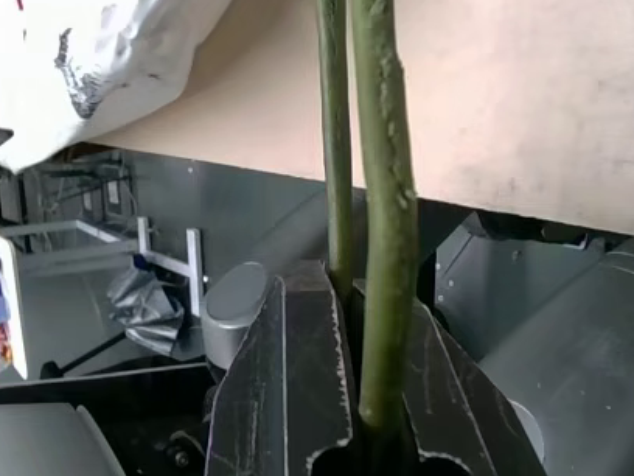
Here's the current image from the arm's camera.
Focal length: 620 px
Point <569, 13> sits 16 cm from the camera.
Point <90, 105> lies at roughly 27 cm from the camera.
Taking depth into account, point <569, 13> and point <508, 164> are 4 cm apart.
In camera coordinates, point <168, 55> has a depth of 25 cm.
